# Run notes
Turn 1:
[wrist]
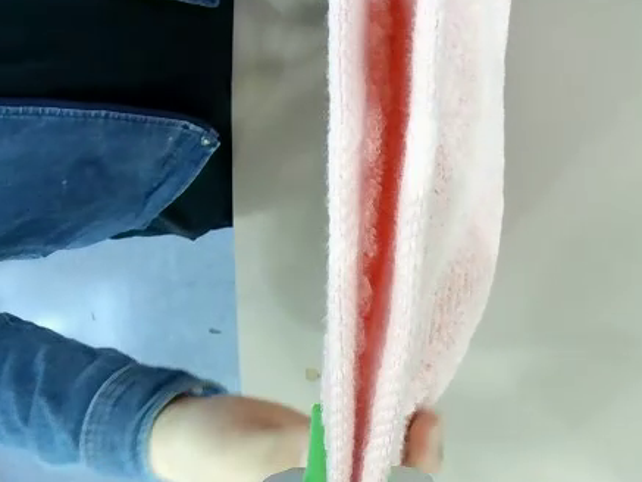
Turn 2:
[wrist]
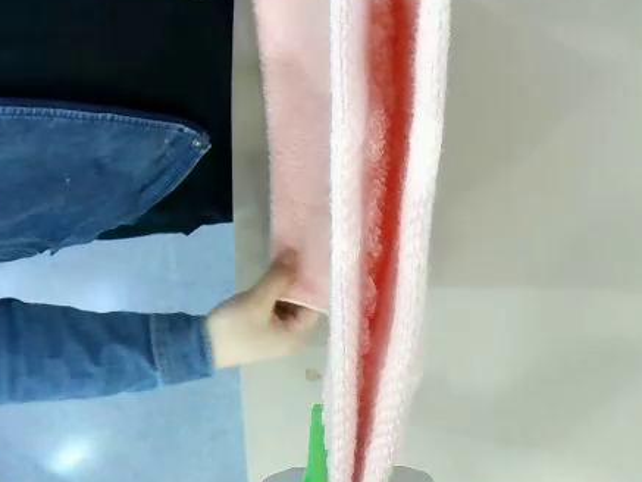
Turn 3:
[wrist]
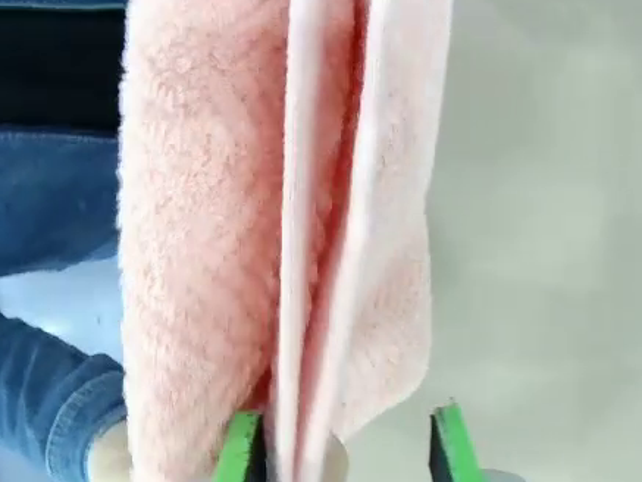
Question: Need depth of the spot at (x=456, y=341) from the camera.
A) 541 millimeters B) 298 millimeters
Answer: A

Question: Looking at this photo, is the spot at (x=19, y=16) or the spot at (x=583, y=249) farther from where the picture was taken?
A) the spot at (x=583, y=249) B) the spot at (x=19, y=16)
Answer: A

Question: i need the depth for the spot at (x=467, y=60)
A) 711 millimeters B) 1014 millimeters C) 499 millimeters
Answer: C

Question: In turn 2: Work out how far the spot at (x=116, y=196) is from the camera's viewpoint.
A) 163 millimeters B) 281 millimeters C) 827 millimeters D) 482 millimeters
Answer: D

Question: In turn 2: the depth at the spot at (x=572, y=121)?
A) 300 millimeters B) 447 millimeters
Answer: B

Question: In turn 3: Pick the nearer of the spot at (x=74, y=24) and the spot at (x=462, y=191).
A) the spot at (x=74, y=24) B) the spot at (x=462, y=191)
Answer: A

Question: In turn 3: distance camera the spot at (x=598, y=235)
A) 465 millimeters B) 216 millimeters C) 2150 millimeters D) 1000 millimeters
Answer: A

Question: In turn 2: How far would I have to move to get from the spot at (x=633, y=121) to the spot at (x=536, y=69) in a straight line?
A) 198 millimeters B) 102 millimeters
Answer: B

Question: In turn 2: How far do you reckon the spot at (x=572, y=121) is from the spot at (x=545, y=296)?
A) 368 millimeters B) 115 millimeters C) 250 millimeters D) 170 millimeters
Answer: D

